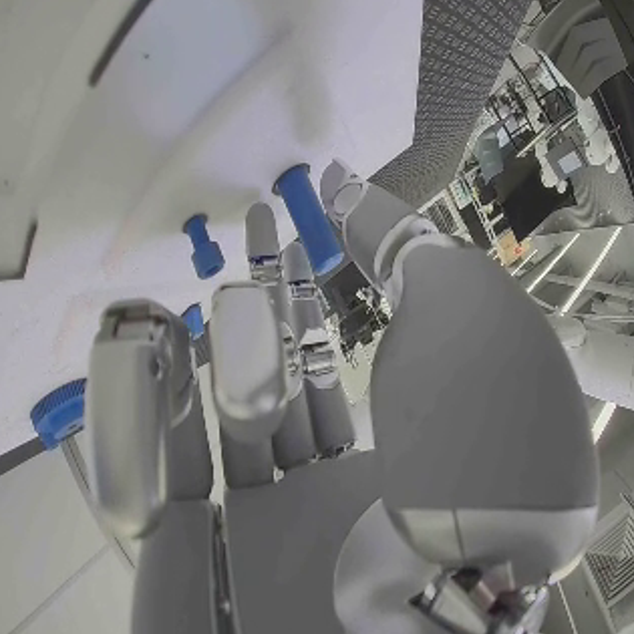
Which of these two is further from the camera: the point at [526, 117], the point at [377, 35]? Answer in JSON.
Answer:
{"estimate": "point at [526, 117]"}
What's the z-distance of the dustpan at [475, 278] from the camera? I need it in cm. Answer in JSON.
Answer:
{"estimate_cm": null}
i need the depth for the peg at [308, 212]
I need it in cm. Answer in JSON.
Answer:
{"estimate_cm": 12.3}
